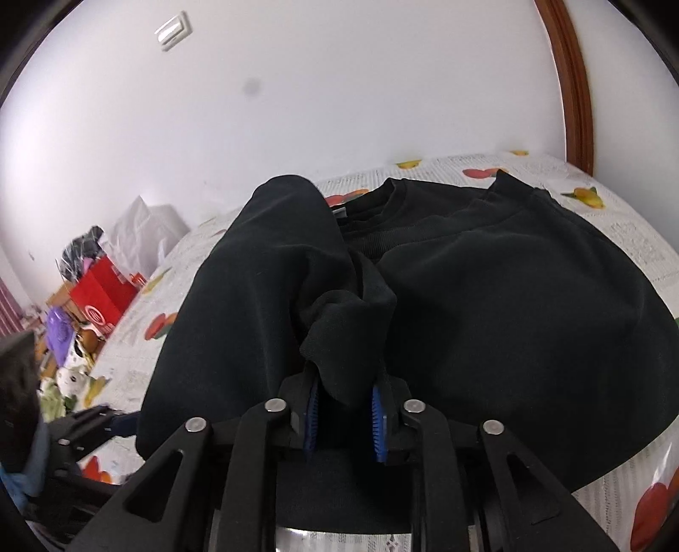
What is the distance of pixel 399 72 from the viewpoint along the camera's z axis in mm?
367

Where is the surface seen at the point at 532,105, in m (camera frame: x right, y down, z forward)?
(0.402, -0.395, 0.347)

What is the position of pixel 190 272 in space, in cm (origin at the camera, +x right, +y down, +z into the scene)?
(-26.2, -3.3, 40.1)

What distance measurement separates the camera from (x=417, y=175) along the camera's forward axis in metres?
0.41

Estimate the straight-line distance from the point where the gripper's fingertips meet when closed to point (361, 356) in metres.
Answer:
0.03

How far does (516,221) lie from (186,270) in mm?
488

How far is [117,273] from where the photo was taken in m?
0.59

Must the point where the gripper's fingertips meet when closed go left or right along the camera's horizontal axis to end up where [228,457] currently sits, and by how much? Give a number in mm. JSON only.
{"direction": "left", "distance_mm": 36}

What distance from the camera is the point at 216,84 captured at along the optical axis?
1.273ft

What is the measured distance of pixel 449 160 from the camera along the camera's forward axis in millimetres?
436

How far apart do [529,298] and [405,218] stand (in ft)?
0.54

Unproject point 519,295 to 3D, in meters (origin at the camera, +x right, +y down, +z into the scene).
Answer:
(0.119, 0.003, 0.151)

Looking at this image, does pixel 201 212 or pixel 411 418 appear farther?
pixel 201 212

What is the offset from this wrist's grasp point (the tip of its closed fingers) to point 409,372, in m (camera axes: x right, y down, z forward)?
(0.036, 0.009, 0.013)

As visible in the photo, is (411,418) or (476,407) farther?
(476,407)

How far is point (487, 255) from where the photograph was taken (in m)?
0.18

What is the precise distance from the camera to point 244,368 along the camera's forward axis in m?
0.13

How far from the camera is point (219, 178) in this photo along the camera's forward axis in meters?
0.54

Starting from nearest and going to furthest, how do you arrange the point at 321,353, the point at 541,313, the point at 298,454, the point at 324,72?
the point at 298,454 → the point at 321,353 → the point at 541,313 → the point at 324,72

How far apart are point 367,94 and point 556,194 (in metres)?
0.38

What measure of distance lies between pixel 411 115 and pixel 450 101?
0.09 m

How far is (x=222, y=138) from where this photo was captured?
1.563 ft

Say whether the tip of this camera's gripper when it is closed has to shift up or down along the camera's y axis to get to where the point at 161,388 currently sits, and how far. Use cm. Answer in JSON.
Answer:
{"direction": "down", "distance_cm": 2.0}

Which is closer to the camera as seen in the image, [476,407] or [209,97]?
[476,407]

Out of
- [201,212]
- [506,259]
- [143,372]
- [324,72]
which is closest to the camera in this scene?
[506,259]

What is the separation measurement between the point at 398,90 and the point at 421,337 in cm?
48.0
